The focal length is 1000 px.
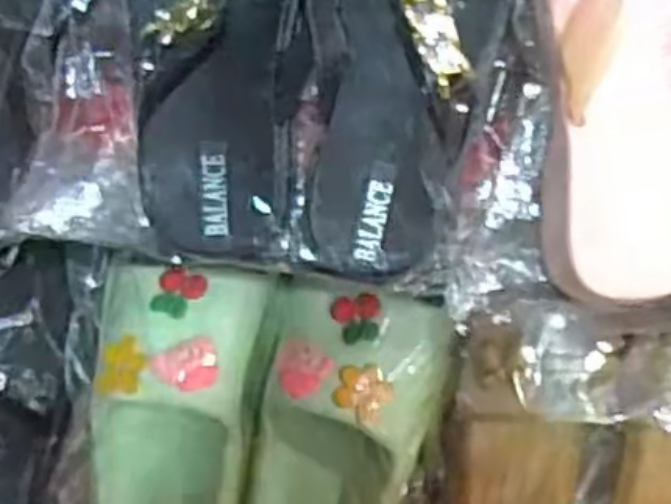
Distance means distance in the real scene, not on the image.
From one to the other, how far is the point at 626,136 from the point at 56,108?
0.27 meters

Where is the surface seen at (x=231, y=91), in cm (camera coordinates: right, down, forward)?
(-4.7, -7.5, 47.5)

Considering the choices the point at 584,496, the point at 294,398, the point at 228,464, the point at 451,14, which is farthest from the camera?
the point at 584,496

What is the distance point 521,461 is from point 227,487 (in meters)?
0.18

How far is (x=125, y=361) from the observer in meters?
0.57

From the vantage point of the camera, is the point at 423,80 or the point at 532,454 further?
the point at 532,454

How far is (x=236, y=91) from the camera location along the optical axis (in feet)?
1.55

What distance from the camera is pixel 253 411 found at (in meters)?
0.60

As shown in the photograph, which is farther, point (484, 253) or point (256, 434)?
point (256, 434)

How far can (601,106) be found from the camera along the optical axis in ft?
1.48

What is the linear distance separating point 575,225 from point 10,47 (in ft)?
0.88

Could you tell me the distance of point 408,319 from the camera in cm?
57.3

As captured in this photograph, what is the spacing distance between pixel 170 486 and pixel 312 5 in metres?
0.31

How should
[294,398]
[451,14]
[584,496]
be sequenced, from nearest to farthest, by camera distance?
[451,14] < [294,398] < [584,496]

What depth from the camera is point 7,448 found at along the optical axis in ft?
2.16

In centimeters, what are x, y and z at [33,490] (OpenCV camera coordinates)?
(-18.4, 14.8, 65.6)

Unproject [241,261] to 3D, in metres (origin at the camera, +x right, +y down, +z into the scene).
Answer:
(-0.045, 0.004, 0.498)

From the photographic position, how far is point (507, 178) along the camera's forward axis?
0.48 meters

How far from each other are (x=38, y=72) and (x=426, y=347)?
25.1 cm

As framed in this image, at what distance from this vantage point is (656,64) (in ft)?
1.45

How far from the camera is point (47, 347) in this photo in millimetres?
645

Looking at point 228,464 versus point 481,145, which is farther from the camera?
point 228,464

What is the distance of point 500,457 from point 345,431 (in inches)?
4.57
